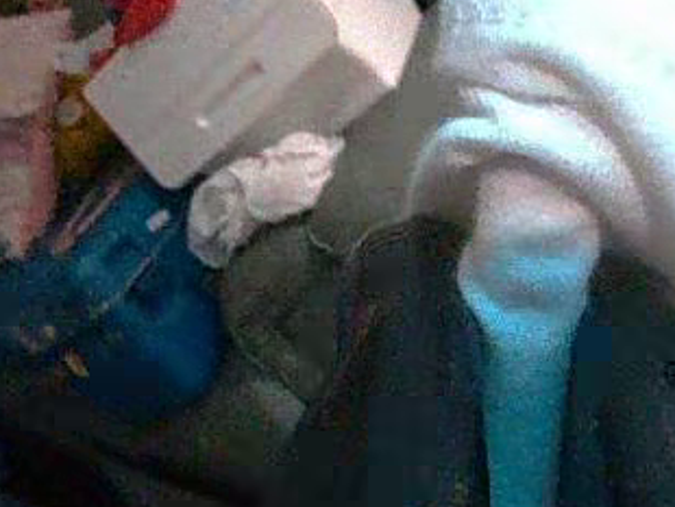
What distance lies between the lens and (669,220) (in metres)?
0.076

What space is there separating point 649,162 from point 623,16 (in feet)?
0.043

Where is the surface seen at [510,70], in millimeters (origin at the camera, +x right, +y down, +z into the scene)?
(15, -16, 75)

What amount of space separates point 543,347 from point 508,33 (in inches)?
1.06

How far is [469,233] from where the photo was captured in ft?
0.258

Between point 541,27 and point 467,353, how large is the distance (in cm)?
2.9

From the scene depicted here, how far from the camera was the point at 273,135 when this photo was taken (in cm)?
116.5

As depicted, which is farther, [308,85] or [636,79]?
[308,85]

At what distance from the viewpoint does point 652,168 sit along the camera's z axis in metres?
0.074

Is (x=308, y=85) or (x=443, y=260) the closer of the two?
(x=443, y=260)

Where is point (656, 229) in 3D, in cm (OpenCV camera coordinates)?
(2.9, -0.2, 7.7)

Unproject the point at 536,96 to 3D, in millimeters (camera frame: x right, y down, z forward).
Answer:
(17, -14, 75)

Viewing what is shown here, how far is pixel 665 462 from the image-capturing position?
0.061m

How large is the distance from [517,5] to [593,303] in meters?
0.027

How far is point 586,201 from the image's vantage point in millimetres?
75

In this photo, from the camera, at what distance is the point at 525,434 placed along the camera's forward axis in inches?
2.93

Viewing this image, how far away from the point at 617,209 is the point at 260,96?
1.080 metres

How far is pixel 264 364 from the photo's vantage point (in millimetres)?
1178

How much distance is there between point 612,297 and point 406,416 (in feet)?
0.072

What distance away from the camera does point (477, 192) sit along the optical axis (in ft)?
0.254
